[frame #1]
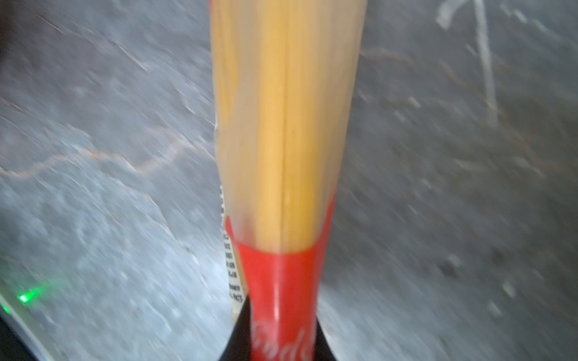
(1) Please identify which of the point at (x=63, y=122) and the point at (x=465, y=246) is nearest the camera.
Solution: The point at (x=465, y=246).
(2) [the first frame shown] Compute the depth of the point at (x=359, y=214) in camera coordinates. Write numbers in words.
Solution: Four inches.
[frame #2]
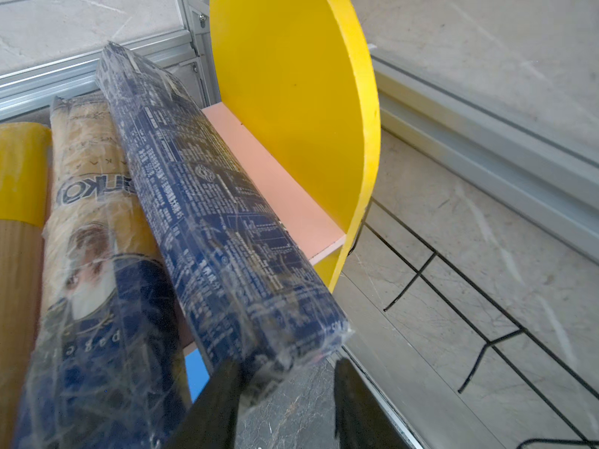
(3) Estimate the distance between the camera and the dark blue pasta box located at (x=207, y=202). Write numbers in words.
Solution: Five inches.
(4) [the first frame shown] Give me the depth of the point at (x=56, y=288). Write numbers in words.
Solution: Six inches.
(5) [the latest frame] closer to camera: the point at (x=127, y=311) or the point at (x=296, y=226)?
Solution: The point at (x=127, y=311).
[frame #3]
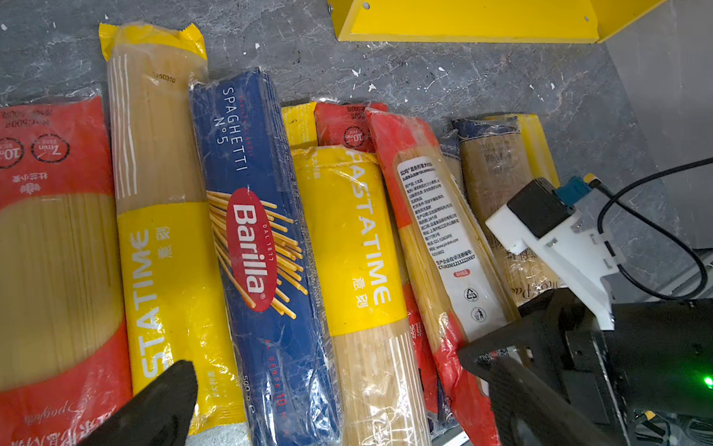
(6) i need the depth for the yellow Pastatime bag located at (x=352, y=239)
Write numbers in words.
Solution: Ten inches.
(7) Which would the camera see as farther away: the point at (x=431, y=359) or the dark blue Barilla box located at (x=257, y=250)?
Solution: The point at (x=431, y=359).
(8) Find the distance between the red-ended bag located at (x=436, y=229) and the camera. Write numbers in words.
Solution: Ten inches.
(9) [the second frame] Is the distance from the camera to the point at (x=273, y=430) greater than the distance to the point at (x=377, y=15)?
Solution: Yep.
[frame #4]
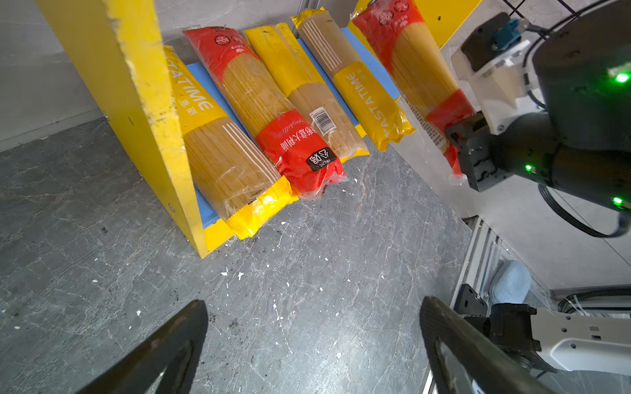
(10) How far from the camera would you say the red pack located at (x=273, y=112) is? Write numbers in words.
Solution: Eleven inches.
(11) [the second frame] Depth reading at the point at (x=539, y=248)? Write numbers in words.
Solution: Seven inches.
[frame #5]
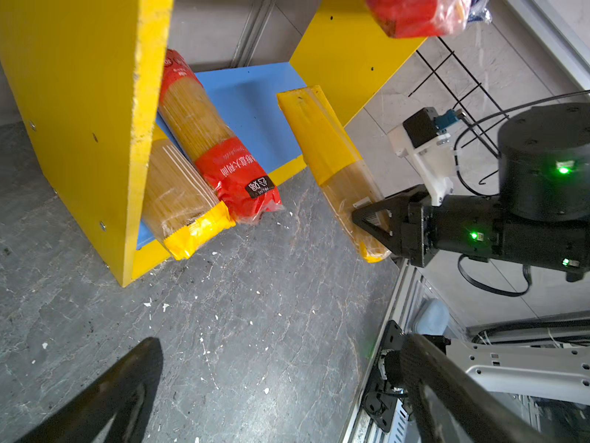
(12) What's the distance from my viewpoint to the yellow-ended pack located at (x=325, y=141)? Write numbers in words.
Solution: Fourteen inches.
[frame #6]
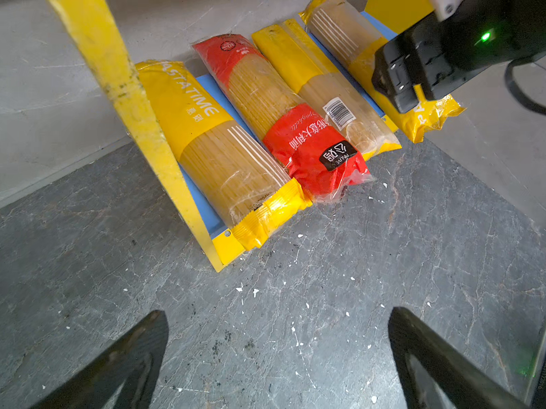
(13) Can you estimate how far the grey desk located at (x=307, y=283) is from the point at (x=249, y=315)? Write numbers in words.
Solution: Four inches.
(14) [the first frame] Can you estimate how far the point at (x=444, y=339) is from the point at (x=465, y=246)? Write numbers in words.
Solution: Two inches.
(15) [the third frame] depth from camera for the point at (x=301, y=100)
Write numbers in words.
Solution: Thirteen inches.
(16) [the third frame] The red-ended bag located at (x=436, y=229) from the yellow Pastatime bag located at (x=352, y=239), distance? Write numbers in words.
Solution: Three inches.
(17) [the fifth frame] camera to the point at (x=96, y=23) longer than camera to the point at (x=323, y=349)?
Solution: Nope.
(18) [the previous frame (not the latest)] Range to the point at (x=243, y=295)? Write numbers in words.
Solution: Eighteen inches.
